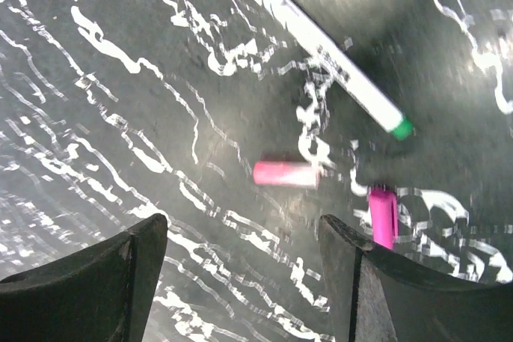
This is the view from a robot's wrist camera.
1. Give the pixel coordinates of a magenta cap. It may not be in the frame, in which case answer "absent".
383,217
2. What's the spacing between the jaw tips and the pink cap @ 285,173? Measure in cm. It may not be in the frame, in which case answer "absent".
5.8 cm
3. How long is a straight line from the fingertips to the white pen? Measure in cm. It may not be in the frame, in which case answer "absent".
8.5 cm
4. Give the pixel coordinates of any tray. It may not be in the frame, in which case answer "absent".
absent
